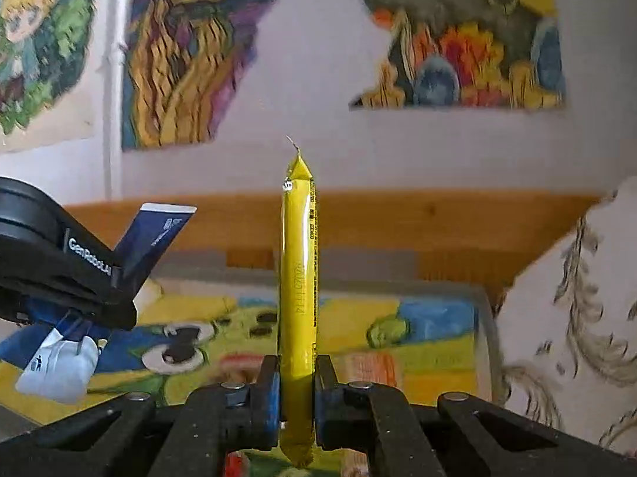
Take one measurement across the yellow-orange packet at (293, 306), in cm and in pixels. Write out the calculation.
Actual span ≈ 1.1 cm
Endpoints: (279, 306), (317, 306)
Apparent span = 317 - 279 = 38 px
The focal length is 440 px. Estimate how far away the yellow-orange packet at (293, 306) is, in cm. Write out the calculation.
Depth = focal length · actual span / apparent span = 440 · 1.1 / 38 = 12.7 cm
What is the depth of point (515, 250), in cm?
36.2
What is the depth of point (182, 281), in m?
0.45
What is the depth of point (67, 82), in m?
0.53
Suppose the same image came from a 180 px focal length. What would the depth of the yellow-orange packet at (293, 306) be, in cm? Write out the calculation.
Depth = focal length · actual span / apparent span = 180 · 1.1 / 38 = 5.2 cm
